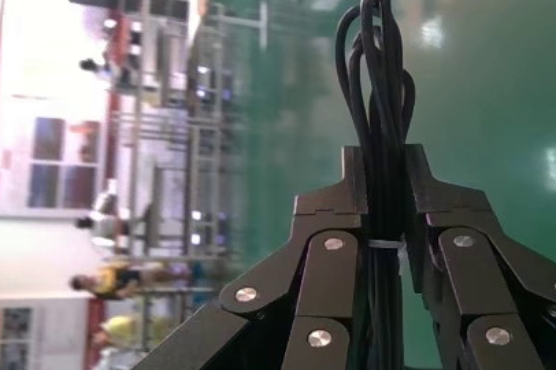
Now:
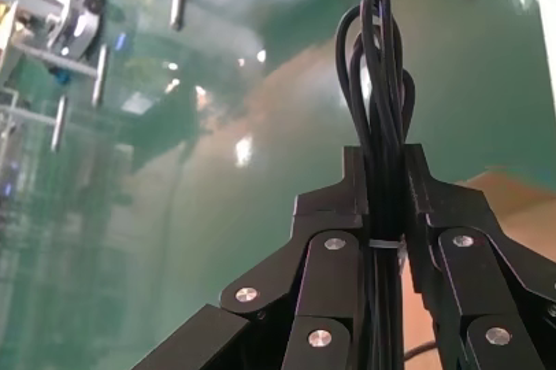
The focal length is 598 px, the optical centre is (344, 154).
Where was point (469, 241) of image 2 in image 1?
on the gripper
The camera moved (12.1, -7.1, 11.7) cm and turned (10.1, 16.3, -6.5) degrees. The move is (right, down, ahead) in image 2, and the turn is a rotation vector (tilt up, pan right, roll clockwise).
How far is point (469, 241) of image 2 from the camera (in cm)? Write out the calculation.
Same point in image 1: it moves with the camera, so can't triangulate
Depth by eye ~ 12.1 cm
